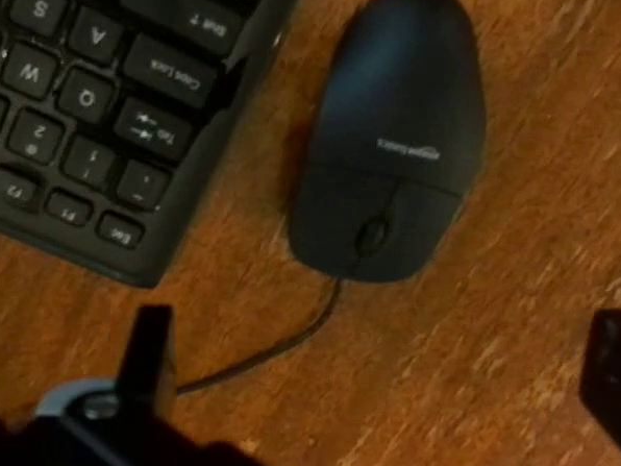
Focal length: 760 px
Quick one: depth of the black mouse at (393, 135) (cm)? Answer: Roughly 25.4 cm.
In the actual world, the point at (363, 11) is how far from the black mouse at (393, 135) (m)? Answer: Just about 0.045 m.
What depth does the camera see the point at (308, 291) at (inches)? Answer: Close to 12.1 in.
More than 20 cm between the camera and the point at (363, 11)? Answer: Yep.
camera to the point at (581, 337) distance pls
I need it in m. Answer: I'd estimate 0.339 m.
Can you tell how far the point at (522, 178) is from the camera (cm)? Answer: The depth is 30.6 cm.
